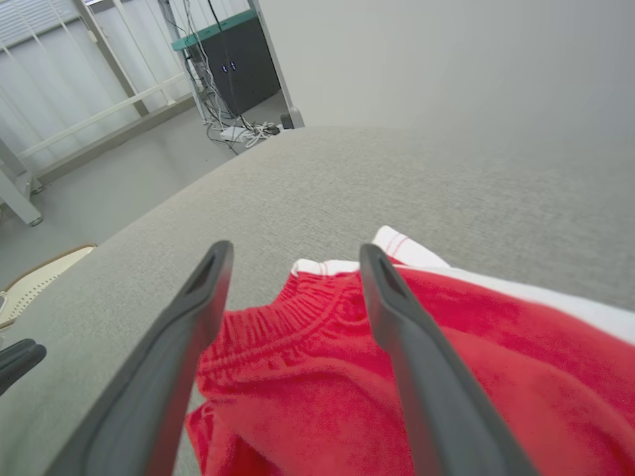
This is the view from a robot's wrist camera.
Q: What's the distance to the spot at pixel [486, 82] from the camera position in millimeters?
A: 551 mm
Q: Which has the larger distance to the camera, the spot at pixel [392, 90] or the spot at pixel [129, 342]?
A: the spot at pixel [392, 90]
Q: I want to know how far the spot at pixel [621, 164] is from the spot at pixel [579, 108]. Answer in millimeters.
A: 326 mm
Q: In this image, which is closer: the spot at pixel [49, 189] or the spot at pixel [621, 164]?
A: the spot at pixel [621, 164]
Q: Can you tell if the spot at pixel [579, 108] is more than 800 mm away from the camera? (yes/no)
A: no
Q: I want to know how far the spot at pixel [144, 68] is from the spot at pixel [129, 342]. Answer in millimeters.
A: 2425 mm
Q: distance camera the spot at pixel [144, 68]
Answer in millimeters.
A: 2063 mm
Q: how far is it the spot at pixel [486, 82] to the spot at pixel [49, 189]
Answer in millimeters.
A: 2489 mm
